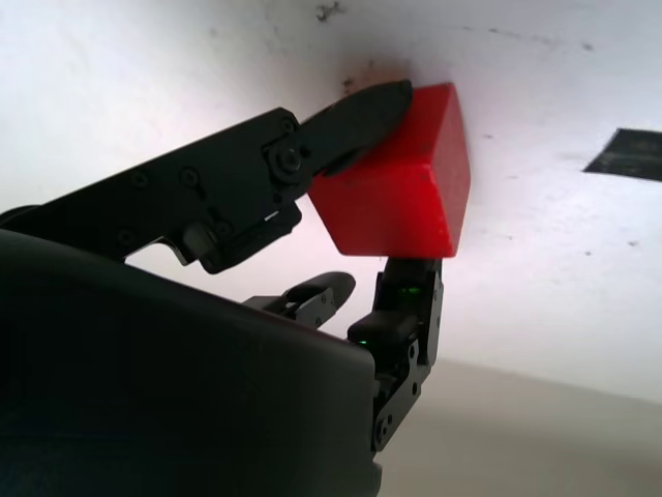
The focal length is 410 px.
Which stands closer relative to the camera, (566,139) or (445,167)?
(445,167)

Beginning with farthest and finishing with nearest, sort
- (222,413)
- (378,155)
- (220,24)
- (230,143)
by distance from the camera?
1. (220,24)
2. (378,155)
3. (230,143)
4. (222,413)

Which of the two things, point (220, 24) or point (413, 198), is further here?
point (220, 24)

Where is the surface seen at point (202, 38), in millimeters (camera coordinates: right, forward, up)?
(-55, 161, 84)

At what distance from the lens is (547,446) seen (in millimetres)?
850

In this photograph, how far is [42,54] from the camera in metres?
0.192

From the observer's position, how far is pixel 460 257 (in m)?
0.303

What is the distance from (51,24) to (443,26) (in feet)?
0.539

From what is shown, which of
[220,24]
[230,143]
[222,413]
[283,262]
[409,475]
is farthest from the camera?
[409,475]

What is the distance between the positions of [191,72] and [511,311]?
349mm

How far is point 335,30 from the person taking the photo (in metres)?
0.144

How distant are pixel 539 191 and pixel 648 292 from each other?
15.6cm

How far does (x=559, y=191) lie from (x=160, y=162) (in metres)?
0.187

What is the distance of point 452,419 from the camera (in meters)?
0.826

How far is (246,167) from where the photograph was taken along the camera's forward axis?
88mm

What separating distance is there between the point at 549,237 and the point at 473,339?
34.1 centimetres

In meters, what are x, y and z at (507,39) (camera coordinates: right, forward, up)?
(0.055, 0.132, 0.069)

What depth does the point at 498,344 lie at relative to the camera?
545mm

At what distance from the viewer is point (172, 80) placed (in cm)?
18.8

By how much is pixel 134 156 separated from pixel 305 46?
167 millimetres

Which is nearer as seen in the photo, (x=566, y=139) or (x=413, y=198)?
(x=413, y=198)

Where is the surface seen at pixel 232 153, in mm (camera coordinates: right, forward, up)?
(-23, 86, 20)

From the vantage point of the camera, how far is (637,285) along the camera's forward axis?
0.277 meters
